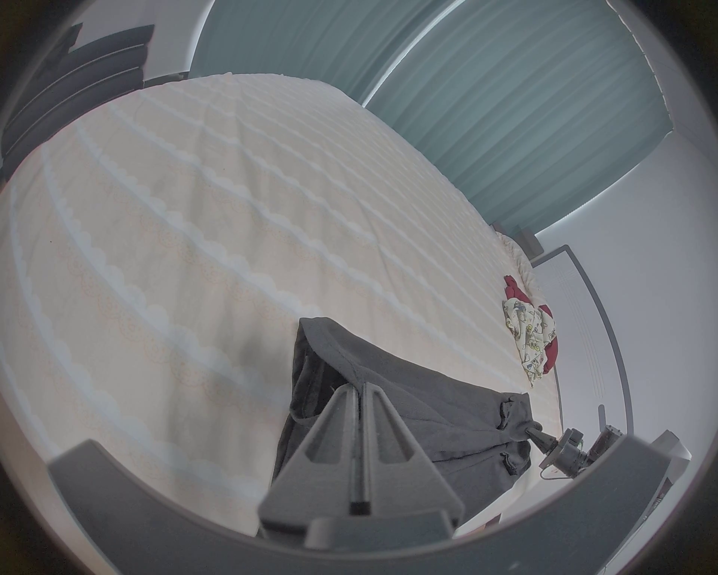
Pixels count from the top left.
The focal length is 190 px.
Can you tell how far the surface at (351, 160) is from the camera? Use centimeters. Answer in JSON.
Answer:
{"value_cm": 38.5}
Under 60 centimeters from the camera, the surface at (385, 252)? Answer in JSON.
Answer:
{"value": true}
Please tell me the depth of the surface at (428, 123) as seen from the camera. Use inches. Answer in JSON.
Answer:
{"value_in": 39.8}
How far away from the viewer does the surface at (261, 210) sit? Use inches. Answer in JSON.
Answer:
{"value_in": 7.9}
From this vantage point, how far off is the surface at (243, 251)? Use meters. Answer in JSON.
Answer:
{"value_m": 0.170}
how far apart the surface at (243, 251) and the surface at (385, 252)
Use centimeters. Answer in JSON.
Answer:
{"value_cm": 20.4}
